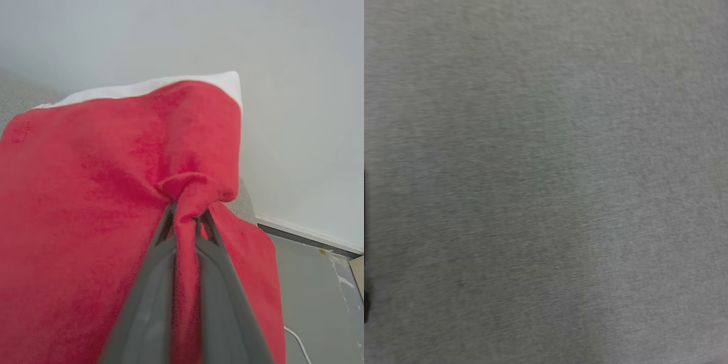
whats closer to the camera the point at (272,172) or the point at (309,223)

the point at (272,172)

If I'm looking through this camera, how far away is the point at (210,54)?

37.9 cm

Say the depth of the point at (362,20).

33.0 cm

